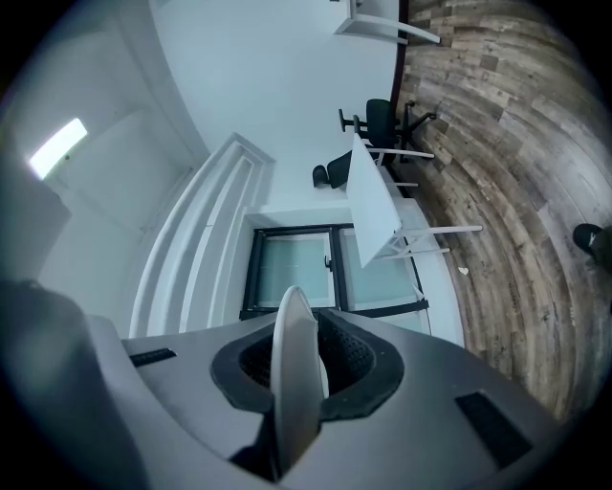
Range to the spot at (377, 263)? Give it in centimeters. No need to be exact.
About 139 centimeters.

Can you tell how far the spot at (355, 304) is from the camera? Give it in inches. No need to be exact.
About 48 inches.

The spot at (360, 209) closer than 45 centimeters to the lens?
No.

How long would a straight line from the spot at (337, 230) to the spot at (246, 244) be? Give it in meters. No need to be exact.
About 0.97 meters.

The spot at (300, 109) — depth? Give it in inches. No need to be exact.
About 50 inches.

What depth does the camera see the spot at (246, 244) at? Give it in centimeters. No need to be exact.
About 142 centimeters.

